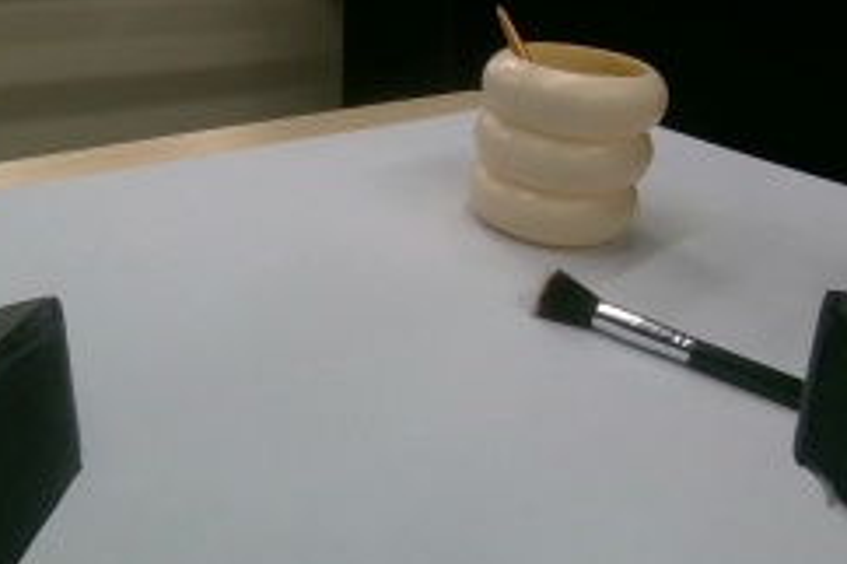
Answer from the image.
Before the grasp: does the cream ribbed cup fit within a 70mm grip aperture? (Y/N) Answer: N
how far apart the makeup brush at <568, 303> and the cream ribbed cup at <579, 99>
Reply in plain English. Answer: Close to 109mm.
